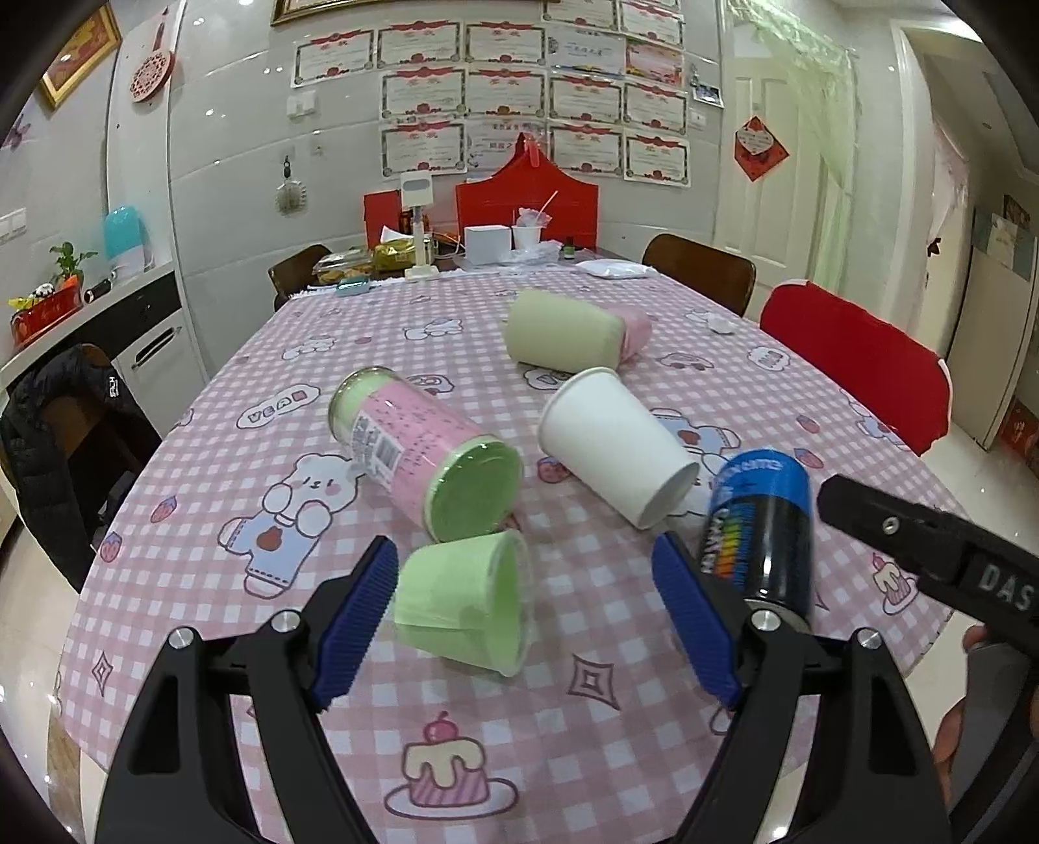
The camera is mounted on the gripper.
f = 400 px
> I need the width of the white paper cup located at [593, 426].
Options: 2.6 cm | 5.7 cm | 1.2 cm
5.7 cm
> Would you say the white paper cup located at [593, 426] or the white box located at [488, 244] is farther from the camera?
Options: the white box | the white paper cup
the white box
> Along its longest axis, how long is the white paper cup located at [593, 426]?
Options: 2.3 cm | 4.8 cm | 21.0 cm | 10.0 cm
10.0 cm
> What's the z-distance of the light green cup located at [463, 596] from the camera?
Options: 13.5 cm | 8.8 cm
13.5 cm
